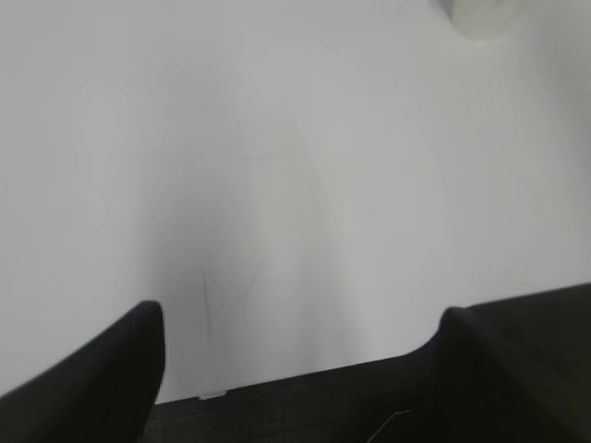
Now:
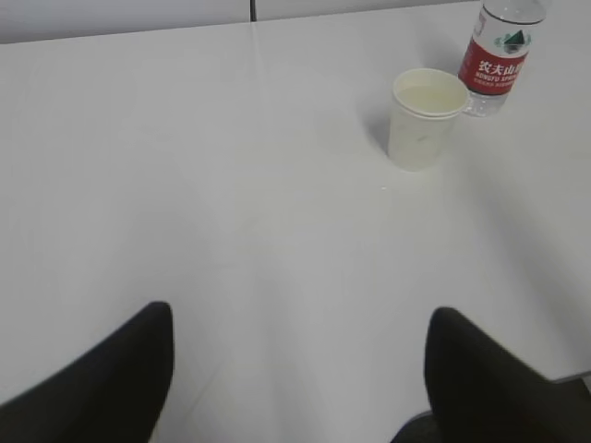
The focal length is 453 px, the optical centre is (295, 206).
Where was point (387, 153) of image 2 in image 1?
[451, 19]
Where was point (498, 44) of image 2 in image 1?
out of view
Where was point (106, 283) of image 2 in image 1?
[149, 177]
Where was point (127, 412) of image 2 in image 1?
on the gripper
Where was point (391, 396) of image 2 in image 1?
[445, 297]
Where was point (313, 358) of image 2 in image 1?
[364, 258]
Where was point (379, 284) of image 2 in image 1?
[436, 180]
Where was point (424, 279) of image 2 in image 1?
[488, 174]
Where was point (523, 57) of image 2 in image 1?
out of view
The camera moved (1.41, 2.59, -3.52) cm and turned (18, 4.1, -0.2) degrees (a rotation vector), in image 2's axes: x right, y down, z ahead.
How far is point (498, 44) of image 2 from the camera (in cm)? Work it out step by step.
Same point in image 1: out of view, so can't triangulate
Depth by eye ≈ 47.2 cm
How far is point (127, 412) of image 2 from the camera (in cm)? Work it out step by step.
Same point in image 1: it moves with the camera, so can't triangulate
Depth by eye ≈ 9.2 cm
